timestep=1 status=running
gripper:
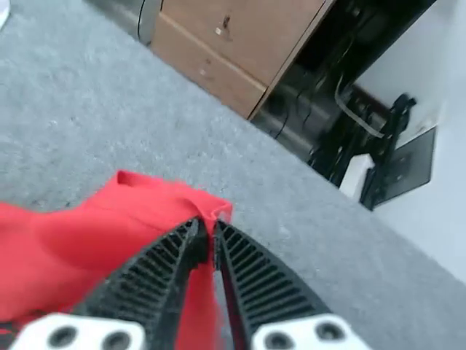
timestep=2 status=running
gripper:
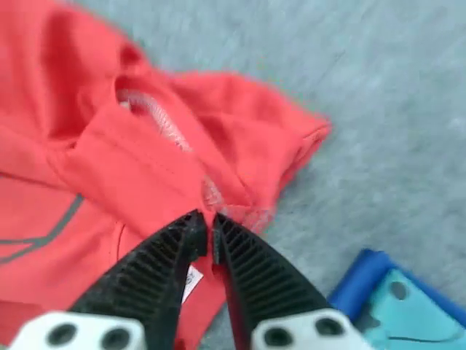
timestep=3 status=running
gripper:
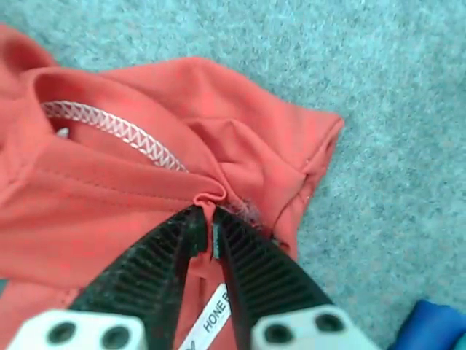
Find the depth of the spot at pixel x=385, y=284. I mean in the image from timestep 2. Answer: Approximately 7.6 inches.
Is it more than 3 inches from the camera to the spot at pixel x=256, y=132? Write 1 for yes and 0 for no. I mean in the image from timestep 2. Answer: 1
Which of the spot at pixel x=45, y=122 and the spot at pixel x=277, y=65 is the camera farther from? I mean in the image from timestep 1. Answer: The spot at pixel x=277, y=65 is the more distant one.
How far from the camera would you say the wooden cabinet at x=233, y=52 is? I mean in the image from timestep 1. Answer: It's 45.0 inches away.
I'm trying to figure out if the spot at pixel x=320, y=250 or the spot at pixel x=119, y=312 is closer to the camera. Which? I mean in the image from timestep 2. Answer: Should be the spot at pixel x=119, y=312.
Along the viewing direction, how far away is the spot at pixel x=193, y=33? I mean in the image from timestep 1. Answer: Its depth is about 45.8 inches.
